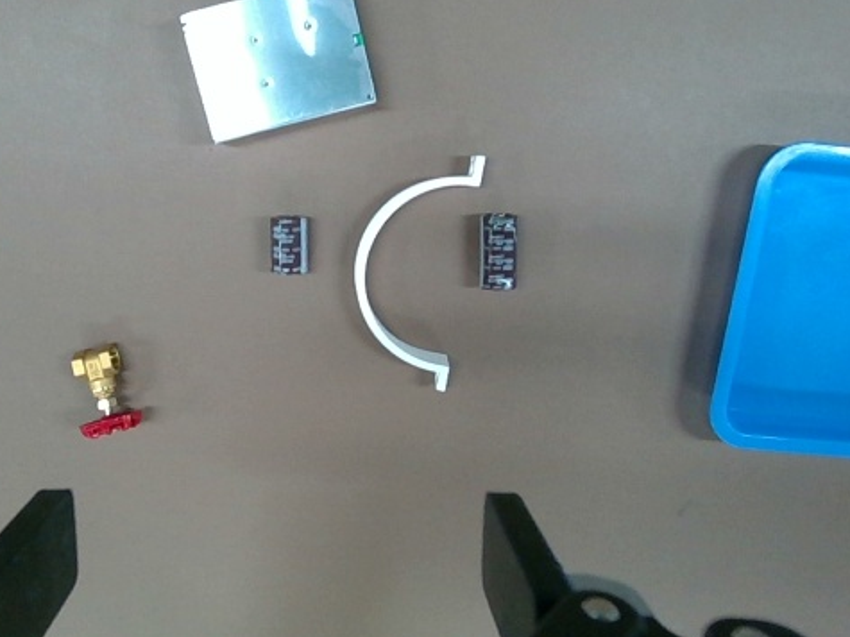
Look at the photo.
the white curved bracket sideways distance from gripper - right 0.101 m
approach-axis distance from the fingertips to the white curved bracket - 0.421 m
